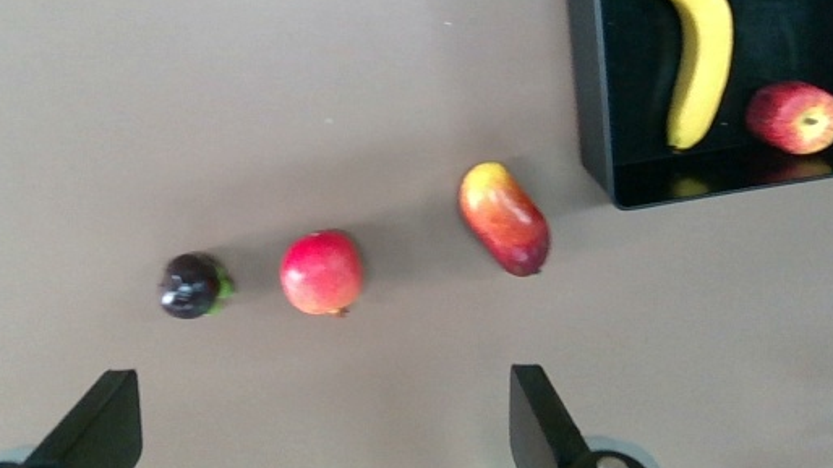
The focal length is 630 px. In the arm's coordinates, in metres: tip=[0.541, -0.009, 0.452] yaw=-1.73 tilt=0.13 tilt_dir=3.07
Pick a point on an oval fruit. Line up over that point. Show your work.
Oval fruit: at (498, 209)
Where the gripper would land: (351, 104)
Gap right in the picture ~ 0.137 m
Gap up in the picture ~ -0.095 m
Picture right, in the arm's axes = (cos(yaw), sin(yaw)) = (cos(-1.73), sin(-1.73)) = (-0.159, -0.987)
Picture up, in the arm's axes = (-sin(yaw), cos(yaw)) = (0.987, -0.159)
Move = gap right * picture right + gap up * picture up = 0.137 * (-0.159, -0.987) + (-0.095) * (0.987, -0.159) = (-0.116, -0.120) m
Goal = tip + move = (0.541, -0.009) + (-0.116, -0.120) = (0.425, -0.129) m
Distance to move = sqrt((-0.116)**2 + (-0.120)**2) = 0.167 m
Lined up already (within 0.02 m)? 0.167 >= 0.02, so no
